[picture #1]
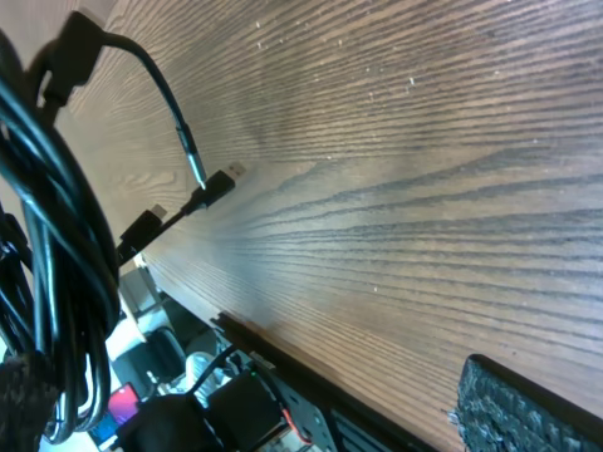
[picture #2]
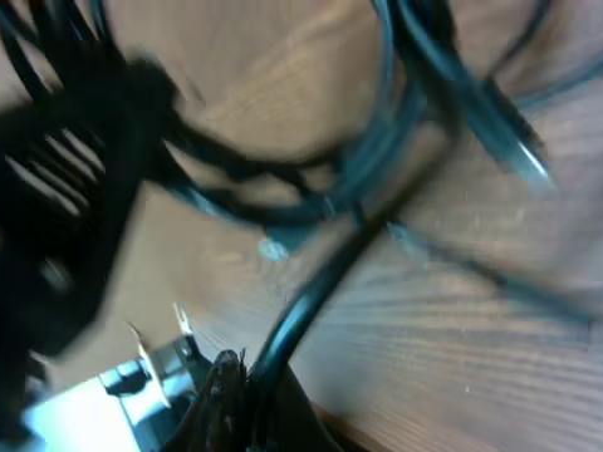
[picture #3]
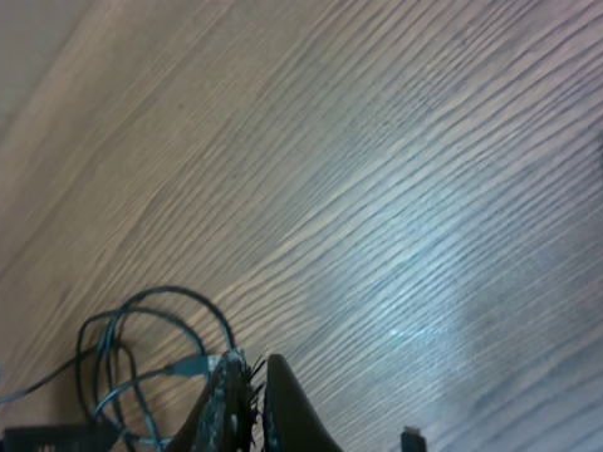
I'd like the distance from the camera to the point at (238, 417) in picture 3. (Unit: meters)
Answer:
About 0.064 metres.
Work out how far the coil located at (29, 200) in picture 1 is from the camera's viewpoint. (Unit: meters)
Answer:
About 0.090 metres.
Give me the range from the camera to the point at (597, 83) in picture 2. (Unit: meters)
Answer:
About 0.152 metres.
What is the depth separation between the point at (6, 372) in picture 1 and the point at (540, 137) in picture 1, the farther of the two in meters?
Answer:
About 0.064 metres.
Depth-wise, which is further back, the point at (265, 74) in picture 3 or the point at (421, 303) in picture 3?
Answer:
The point at (265, 74) in picture 3.
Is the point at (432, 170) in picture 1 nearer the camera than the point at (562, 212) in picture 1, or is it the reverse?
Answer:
The point at (562, 212) in picture 1.
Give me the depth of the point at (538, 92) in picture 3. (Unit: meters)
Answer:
About 0.267 metres.
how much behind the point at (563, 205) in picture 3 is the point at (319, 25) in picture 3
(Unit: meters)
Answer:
About 0.073 metres.
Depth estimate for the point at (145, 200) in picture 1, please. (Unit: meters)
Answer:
About 0.607 metres.
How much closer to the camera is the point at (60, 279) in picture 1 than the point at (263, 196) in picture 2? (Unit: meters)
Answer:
0.279 metres.
